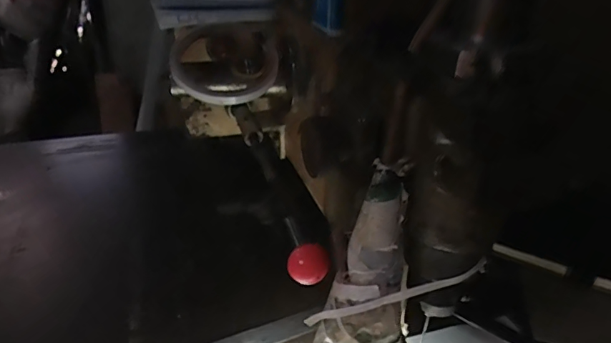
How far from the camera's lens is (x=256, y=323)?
526 millimetres

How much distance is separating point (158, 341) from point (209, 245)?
18.5cm

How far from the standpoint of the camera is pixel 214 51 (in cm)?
50.1

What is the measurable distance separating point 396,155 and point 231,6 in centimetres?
27.1

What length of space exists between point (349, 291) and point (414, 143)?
11.0 centimetres

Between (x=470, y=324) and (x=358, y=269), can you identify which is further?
(x=470, y=324)

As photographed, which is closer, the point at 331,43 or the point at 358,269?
the point at 358,269

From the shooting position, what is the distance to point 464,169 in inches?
9.72

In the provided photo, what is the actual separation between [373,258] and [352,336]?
6.2cm

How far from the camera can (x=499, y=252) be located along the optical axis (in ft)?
2.17

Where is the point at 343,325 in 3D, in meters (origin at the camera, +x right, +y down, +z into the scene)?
(0.026, 0.105, 0.326)

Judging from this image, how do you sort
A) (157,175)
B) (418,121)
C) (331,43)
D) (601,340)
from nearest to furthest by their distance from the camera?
(418,121) → (331,43) → (601,340) → (157,175)

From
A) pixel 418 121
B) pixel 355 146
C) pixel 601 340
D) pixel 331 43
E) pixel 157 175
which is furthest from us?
pixel 157 175

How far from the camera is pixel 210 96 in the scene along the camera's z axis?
0.39m

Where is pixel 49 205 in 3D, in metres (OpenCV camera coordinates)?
(-0.418, 0.055, 0.782)

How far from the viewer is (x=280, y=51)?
44.7cm

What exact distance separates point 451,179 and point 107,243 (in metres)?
0.55

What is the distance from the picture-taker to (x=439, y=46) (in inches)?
10.27

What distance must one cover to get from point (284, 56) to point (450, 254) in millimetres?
238

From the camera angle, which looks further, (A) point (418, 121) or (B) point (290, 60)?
(B) point (290, 60)

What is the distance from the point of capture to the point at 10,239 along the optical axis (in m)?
0.68

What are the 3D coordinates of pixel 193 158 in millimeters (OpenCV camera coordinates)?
(-261, -31, 1118)

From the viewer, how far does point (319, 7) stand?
0.36 metres
